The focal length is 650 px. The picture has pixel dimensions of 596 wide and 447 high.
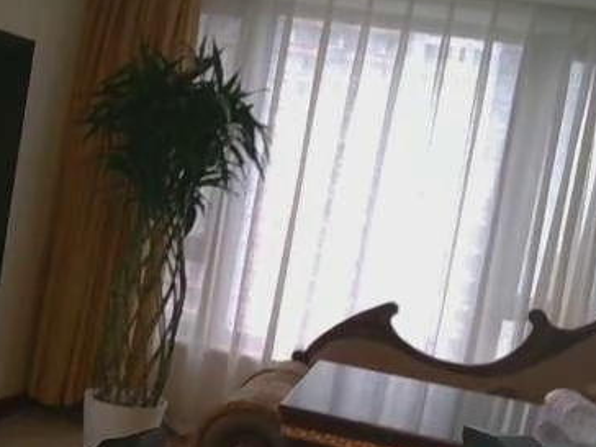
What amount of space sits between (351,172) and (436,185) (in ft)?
1.343

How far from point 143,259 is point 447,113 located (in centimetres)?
157.7

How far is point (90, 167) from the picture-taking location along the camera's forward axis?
317.1 cm

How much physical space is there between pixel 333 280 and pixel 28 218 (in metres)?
1.476

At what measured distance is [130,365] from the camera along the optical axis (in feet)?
8.027

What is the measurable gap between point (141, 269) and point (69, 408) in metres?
1.147

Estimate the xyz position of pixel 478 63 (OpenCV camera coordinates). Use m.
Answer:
(0.846, -0.746, 3.135)

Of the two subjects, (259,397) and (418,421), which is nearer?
(418,421)

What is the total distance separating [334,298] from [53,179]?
59.06 inches

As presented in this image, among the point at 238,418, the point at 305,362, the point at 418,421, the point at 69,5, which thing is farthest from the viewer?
the point at 69,5

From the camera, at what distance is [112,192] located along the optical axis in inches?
125.44

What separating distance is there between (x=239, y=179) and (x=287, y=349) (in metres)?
0.871

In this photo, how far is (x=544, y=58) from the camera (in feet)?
10.179

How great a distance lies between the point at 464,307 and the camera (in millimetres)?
3064

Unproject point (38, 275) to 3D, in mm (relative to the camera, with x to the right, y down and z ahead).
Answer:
(-1290, 260, 3162)

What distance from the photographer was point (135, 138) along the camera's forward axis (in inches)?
96.26

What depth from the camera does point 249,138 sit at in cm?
270.2

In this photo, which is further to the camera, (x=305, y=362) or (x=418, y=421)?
(x=305, y=362)

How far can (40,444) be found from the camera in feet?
8.937

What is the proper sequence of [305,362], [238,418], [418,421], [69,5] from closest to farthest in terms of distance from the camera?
[418,421]
[238,418]
[305,362]
[69,5]

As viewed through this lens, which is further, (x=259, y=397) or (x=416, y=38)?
(x=416, y=38)

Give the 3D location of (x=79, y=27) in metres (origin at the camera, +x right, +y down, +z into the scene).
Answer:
(-1.058, -0.944, 3.199)

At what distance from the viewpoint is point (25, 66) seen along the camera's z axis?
2444mm
